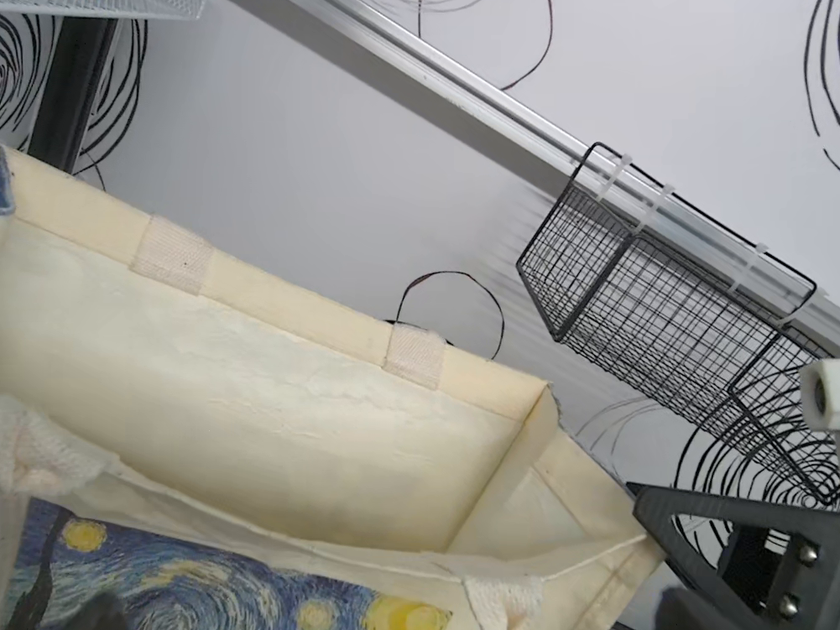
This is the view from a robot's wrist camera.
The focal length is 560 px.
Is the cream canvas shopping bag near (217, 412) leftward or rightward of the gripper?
left

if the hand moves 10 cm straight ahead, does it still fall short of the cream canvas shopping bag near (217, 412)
yes

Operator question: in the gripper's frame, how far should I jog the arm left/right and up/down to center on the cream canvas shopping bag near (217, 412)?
left 9.9 cm / down 12.5 cm

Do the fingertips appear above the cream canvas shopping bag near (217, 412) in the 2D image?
no

